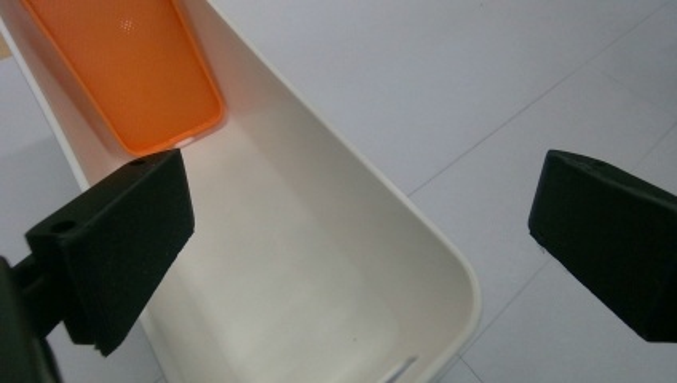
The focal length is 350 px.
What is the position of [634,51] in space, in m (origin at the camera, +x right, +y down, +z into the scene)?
(0.306, -0.145, 0.356)

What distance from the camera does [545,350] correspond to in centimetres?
19.9

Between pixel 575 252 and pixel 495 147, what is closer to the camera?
pixel 575 252

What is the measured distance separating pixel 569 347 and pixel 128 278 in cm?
23.3

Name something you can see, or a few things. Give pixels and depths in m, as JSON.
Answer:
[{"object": "orange case", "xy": [131, 72], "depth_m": 0.222}]

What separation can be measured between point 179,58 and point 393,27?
0.691 feet

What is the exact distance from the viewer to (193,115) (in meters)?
0.252

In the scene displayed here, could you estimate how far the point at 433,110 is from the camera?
290mm

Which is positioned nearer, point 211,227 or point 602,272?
point 602,272

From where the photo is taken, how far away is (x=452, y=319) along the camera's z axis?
0.126m

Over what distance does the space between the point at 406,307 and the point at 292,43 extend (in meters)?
0.255

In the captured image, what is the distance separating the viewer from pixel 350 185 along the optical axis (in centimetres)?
16.3

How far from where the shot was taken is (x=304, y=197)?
0.230 m

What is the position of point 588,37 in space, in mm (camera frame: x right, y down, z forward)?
(264, -163, 363)

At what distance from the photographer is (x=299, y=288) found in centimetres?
20.4

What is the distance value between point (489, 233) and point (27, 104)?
0.352 meters

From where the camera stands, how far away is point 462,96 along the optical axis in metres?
0.302

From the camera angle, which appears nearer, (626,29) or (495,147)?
(495,147)
